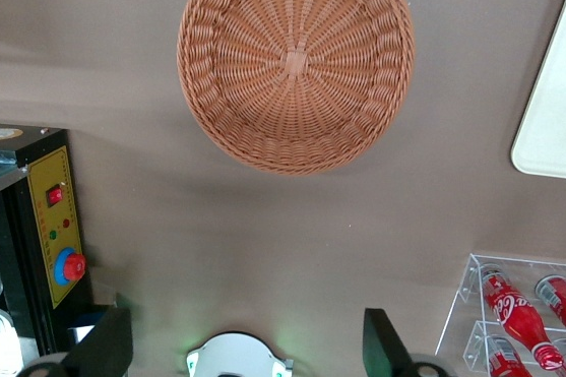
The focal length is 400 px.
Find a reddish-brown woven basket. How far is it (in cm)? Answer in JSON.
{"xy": [296, 48], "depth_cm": 52.1}
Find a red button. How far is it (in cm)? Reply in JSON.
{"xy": [75, 263], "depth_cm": 60.2}
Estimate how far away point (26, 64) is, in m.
0.557
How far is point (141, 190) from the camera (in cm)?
62.4
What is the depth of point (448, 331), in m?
0.701
